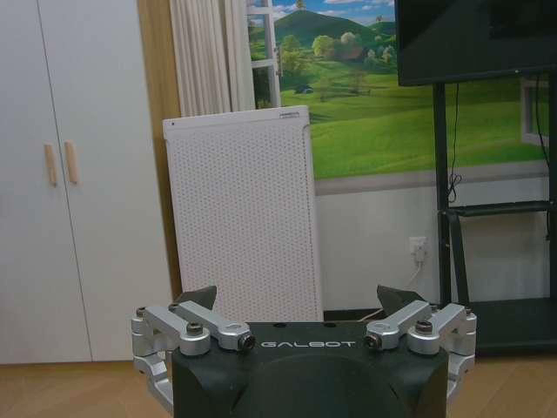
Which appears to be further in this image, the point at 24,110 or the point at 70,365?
the point at 70,365

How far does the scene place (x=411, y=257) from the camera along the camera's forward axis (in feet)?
5.780

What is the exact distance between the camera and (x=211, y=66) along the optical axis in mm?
1589

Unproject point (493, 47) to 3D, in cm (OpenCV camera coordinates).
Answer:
(86.8, -68.4, 138.1)

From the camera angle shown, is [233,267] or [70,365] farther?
[70,365]

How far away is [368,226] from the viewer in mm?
1765

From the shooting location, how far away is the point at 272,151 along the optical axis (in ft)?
4.127

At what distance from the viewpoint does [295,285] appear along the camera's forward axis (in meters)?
1.302

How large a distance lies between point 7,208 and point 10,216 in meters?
0.034

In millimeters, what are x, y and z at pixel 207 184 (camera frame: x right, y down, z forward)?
(-274, -117, 1295)

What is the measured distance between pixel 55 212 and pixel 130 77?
2.049ft

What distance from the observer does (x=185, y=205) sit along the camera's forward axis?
131.3 cm

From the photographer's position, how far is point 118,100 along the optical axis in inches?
51.87

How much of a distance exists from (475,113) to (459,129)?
10.4 centimetres

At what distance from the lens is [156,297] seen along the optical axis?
1.391 m

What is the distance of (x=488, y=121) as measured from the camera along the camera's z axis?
164.5 centimetres

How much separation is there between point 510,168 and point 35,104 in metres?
2.135

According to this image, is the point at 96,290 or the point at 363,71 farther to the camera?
the point at 363,71

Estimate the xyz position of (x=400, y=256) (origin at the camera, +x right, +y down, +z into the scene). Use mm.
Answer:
(623, 214, 1767)

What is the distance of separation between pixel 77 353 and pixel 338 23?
1.928 meters

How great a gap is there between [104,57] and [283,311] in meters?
1.196
